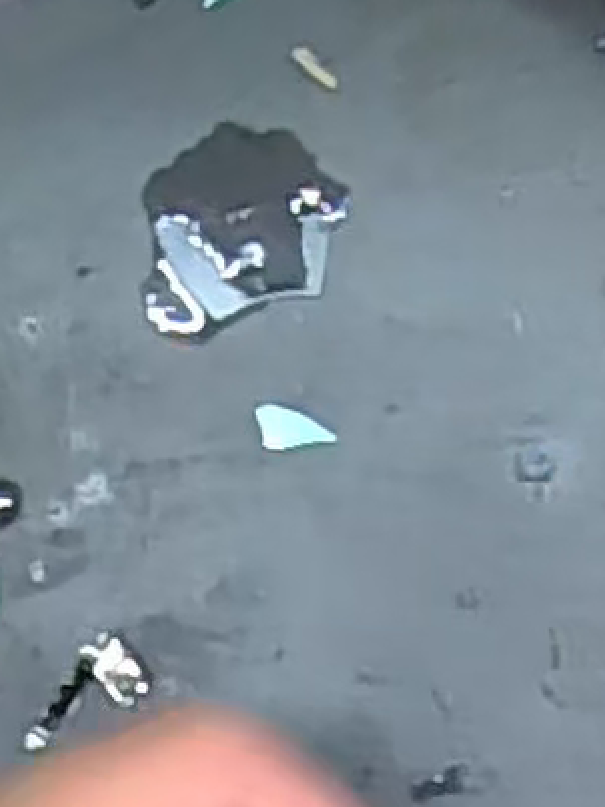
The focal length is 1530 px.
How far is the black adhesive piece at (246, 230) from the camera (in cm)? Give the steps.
Edges: (218, 124), (218, 328)
Physical size ≈ 3.3 cm
Size in pixels = 328 - 124 = 204 px
Depth = focal length * physical size / size in pixels = 1530 * 3.3 / 204 = 24.8 cm
